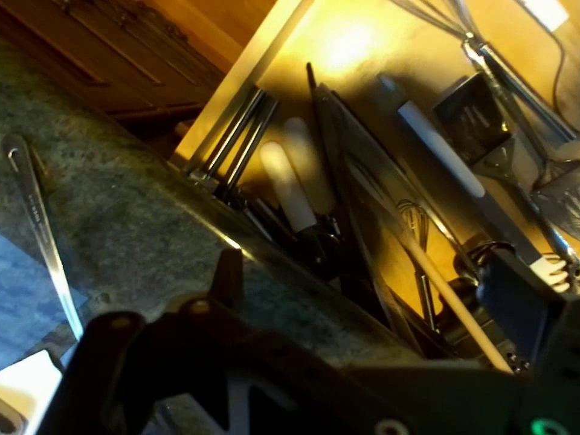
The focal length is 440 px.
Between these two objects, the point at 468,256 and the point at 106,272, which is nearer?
the point at 106,272

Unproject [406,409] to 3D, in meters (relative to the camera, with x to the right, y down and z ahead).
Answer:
(0.022, 0.036, 0.083)

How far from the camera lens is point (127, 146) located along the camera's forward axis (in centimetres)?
35.0

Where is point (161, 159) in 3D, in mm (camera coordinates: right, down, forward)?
(-106, -48, 364)

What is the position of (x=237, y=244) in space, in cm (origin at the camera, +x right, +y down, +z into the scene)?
(-4.3, 2.2, 35.9)

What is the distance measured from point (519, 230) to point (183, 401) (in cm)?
36.9

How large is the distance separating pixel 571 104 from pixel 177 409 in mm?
482

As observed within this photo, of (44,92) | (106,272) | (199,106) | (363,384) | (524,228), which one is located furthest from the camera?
(199,106)

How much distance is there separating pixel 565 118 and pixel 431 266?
19.7 cm

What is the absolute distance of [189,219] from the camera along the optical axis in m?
0.357

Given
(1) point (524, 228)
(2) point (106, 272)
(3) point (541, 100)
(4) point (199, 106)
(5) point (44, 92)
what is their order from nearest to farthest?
(5) point (44, 92) < (2) point (106, 272) < (3) point (541, 100) < (1) point (524, 228) < (4) point (199, 106)

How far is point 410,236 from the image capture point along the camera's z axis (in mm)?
465

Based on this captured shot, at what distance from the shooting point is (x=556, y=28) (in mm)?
429

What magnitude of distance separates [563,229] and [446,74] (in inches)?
8.07

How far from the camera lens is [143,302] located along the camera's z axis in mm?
383

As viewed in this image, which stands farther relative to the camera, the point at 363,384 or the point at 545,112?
the point at 545,112

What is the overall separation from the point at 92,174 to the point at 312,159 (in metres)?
0.226

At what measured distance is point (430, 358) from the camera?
0.486 m

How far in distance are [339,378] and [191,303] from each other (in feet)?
0.157

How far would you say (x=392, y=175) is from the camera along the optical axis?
0.472 m

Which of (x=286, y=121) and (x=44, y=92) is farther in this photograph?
(x=286, y=121)

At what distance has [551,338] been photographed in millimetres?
98

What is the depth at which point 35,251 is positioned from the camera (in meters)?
0.379
